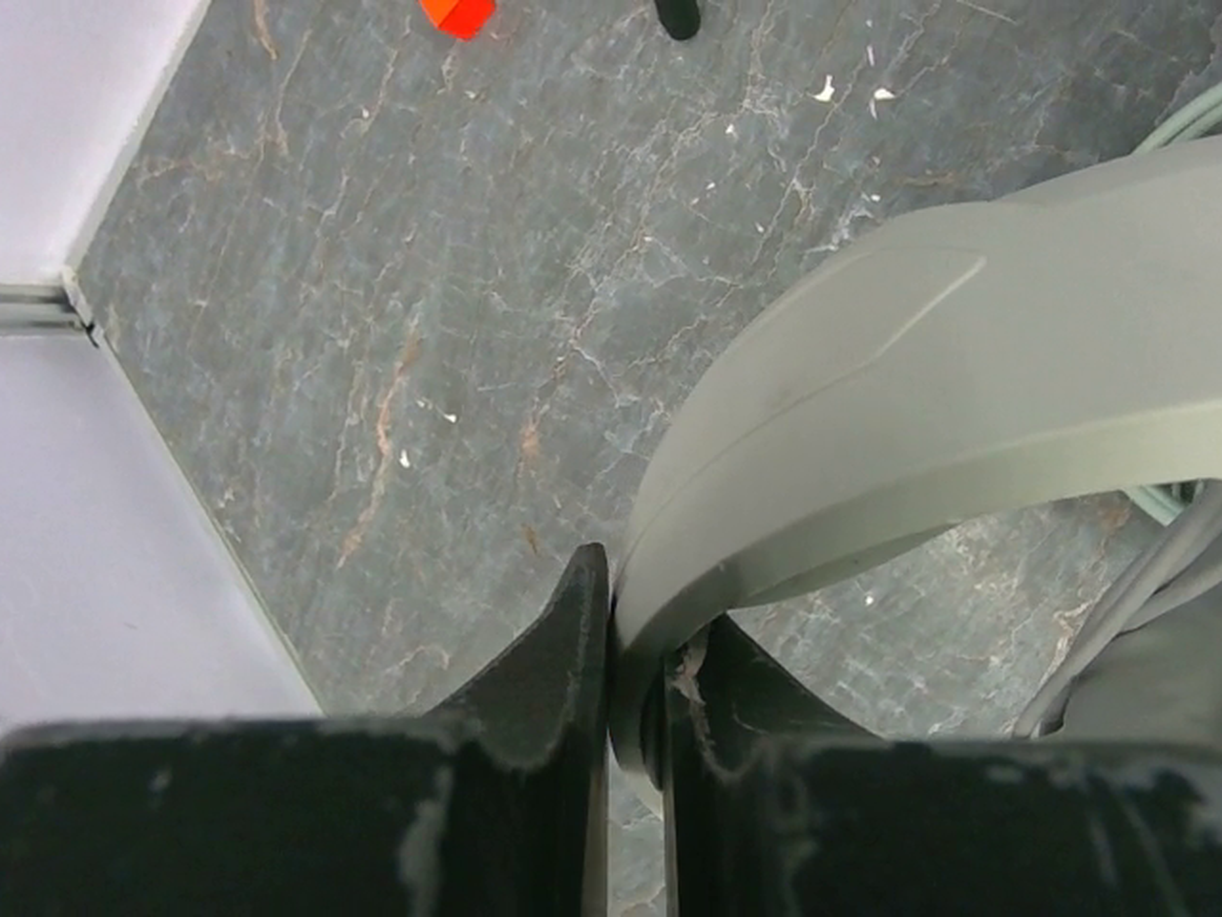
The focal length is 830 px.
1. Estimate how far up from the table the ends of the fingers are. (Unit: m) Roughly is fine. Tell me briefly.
The tips are 0.25 metres up.
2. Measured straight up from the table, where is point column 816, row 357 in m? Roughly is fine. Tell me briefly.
Its height is 0.29 metres.
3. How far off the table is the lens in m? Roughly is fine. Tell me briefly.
It's 0.37 metres up.
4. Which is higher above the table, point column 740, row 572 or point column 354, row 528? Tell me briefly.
It's point column 740, row 572.
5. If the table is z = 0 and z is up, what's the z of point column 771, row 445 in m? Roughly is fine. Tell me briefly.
Its height is 0.29 metres.
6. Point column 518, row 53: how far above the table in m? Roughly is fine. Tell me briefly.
It's 0.00 metres up.
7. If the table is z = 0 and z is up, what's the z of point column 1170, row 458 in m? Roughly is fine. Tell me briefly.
Its height is 0.30 metres.
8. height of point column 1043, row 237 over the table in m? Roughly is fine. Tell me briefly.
Its height is 0.29 metres.
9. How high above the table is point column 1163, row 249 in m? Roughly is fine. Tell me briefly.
Its height is 0.29 metres.
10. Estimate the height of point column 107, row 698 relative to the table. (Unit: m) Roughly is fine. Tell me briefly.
It's 0.08 metres up.
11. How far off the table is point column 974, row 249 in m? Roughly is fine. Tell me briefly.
Its height is 0.29 metres.
